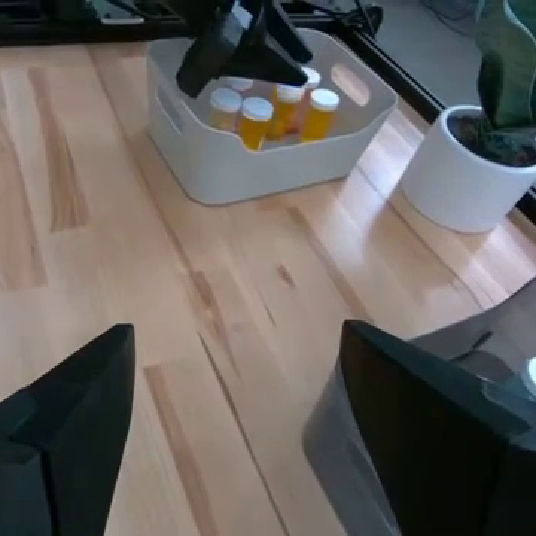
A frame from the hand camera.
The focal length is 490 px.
From the hand's current position, the plant pot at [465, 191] is to the right.
From the end effector fingertips to the white-capped amber medicine bottle at [326, 101] it is 36.8 centimeters.
Ignoring sideways offset, the plant pot is ahead of the fingertips along the gripper's pointing direction by 31.0 centimeters.
